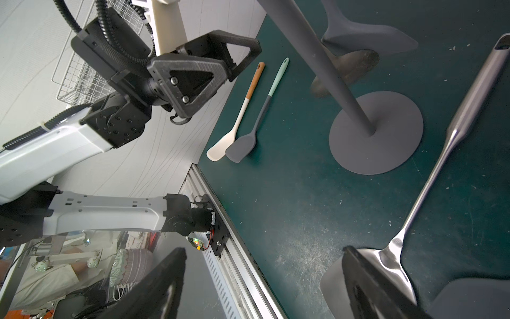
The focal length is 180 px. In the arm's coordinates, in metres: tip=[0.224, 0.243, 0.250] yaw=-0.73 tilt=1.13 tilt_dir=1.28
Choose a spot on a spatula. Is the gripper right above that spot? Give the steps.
Spatula: pixel (243, 145)
Going straight down, the gripper lands at: (378, 259)
Offset right in the picture ≈ -0.274 m
Offset up in the picture ≈ 0.276 m
Picture right, in the arm's axes = (cos(yaw), sin(yaw)) = (cos(-0.73), sin(-0.73)) = (0.745, -0.667)
Picture up, in the arm's axes = (-sin(yaw), cos(yaw)) = (0.667, 0.745)
Move = offset right × picture right + offset up × picture up = -0.274 × (0.745, -0.667) + 0.276 × (0.667, 0.745) = (-0.020, 0.388) m
Goal = tip + move = (0.224, 0.243) + (-0.020, 0.388) = (0.204, 0.631) m
Length of the move = √((-0.020)² + 0.388²) = 0.389 m
Lined up (within 0.02 m)? 0.389 ≥ 0.02, so no
